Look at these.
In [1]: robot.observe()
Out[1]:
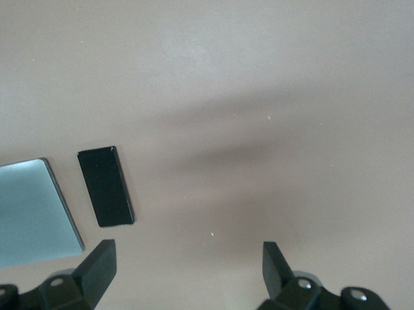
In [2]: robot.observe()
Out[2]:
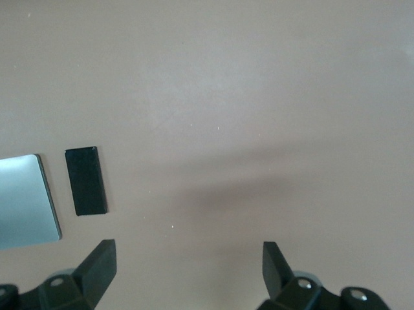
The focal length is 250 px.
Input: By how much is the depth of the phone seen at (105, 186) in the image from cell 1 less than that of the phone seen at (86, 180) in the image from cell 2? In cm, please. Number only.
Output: 9.8
